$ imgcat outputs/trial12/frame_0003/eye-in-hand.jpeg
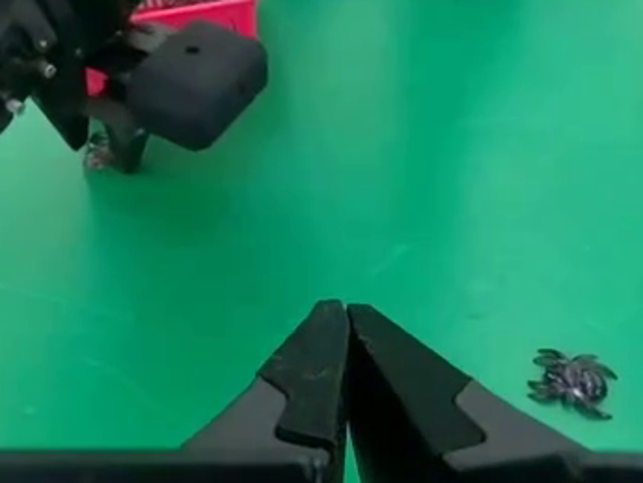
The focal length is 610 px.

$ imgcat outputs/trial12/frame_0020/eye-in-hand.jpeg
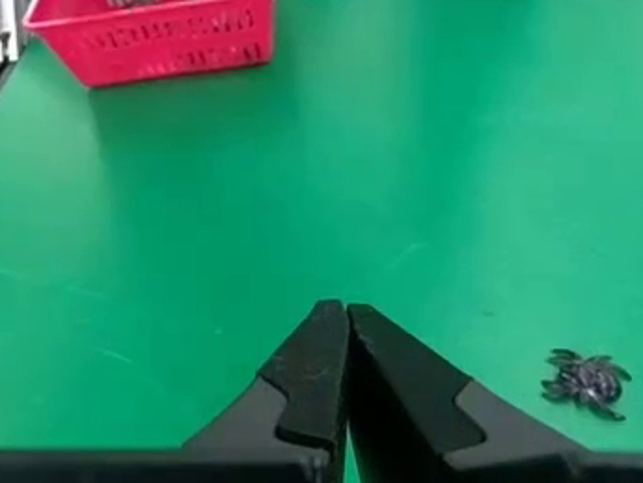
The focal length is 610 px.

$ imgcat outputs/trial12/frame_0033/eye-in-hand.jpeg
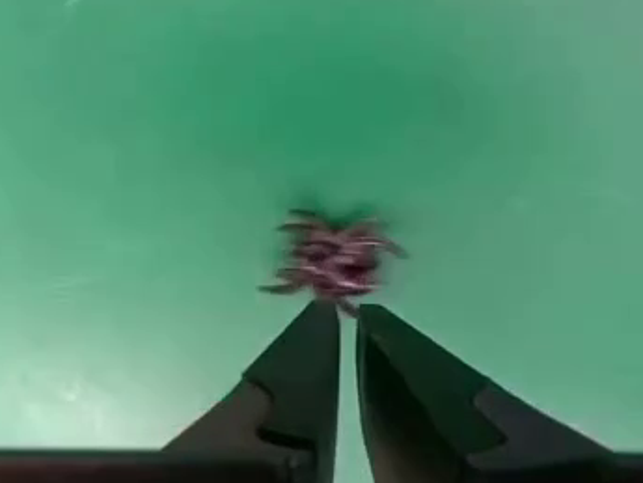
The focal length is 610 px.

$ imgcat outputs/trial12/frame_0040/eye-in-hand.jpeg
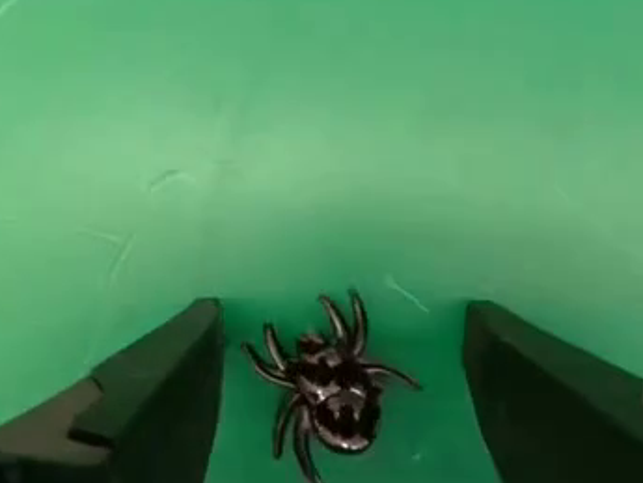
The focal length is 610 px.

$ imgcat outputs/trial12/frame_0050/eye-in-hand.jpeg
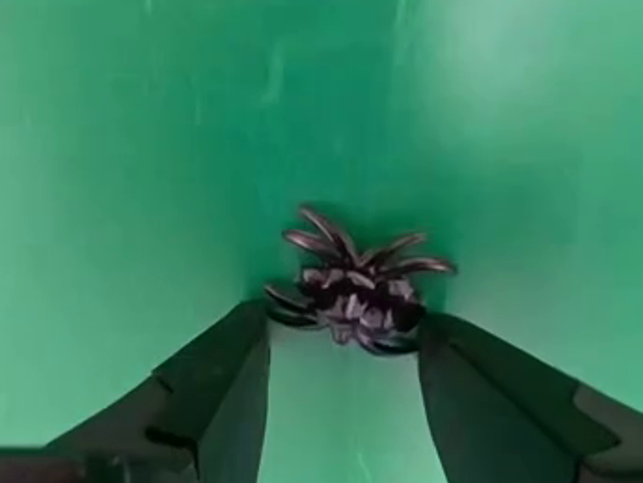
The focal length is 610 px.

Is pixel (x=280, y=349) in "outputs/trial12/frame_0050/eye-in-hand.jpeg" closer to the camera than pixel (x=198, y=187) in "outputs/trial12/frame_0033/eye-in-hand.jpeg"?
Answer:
yes
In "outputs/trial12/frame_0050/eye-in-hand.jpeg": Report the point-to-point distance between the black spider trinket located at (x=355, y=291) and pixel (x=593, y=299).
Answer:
3.8 cm
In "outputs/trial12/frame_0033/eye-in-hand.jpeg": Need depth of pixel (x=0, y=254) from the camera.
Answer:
15.0 cm
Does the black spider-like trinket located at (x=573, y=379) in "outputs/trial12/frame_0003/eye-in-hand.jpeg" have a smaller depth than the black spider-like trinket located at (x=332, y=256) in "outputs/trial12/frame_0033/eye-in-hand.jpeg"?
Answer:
no
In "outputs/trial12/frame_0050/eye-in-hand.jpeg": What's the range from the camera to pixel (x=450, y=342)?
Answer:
8.8 cm
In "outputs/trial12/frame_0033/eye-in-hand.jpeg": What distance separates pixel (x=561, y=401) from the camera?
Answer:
16.5 cm
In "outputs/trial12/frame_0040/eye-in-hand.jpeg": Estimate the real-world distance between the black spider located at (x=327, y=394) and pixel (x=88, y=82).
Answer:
6.9 cm
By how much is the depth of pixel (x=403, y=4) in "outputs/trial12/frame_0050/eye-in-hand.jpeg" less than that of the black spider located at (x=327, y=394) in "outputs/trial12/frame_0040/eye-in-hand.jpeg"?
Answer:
2.3 cm
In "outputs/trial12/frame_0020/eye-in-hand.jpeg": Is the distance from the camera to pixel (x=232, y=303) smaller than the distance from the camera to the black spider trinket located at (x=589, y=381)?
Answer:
no
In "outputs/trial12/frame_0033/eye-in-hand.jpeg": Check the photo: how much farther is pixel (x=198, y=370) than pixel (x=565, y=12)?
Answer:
3.9 cm
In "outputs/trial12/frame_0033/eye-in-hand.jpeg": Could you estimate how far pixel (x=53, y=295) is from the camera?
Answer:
15.5 cm
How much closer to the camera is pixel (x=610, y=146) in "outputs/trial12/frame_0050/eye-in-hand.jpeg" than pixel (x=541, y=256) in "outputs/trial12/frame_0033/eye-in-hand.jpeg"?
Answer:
5.9 cm
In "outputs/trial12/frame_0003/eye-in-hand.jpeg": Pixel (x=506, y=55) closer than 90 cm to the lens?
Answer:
yes
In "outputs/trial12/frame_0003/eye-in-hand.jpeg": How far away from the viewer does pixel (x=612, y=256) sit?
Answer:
27.3 cm
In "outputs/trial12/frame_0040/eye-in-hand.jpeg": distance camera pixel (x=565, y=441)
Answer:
7.5 cm
